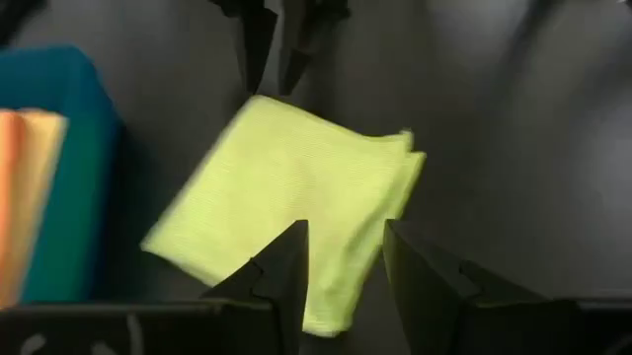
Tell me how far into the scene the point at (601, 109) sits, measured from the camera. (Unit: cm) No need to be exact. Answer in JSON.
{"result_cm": 28}
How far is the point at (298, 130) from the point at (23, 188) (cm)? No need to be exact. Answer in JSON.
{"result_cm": 20}
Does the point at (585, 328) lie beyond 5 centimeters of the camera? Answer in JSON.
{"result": false}
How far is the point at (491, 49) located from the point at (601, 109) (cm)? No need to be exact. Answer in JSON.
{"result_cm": 11}
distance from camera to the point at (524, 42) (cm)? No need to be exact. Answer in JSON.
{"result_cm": 33}
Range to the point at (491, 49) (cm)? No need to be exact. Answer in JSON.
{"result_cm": 33}
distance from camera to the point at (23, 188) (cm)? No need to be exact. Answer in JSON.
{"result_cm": 21}
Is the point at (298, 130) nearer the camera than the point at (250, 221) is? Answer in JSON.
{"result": false}
